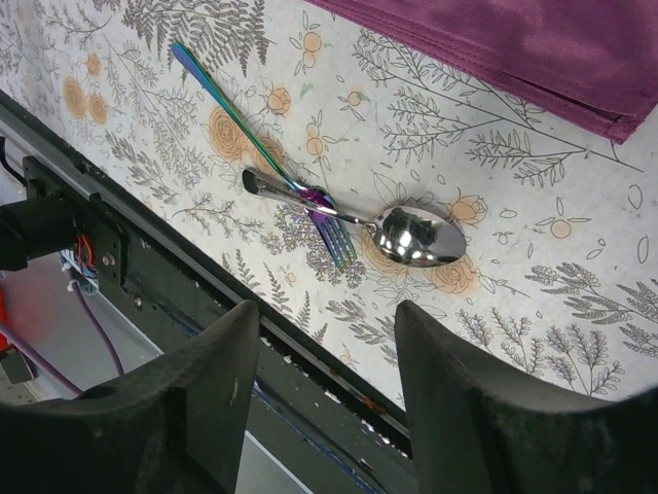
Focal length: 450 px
**Let me check the distance from the point at column 286, row 53 to the point at column 150, row 220. [mm]**
The actual distance between the point at column 286, row 53 and the point at column 150, row 220 is close to 232 millimetres.

**Depth to the point at column 443, row 121, please. [mm]**
From where the picture was taken, the point at column 443, row 121 is about 234 millimetres away.

**From this vantage point, how far off is the point at column 286, row 53? [mm]**
Seen from the camera, the point at column 286, row 53 lies at a depth of 277 millimetres.

**what is distance of the point at column 122, row 147 to the camera
[mm]**
From the viewpoint of this photo, the point at column 122, row 147 is 413 millimetres away.

**How far back from the lens is the point at column 570, row 309? [mm]**
The range from the camera to the point at column 570, row 309 is 226 millimetres.

**From where this photo was taken, how far away is the point at column 24, row 305? [mm]**
The point at column 24, row 305 appears at a camera distance of 732 millimetres.

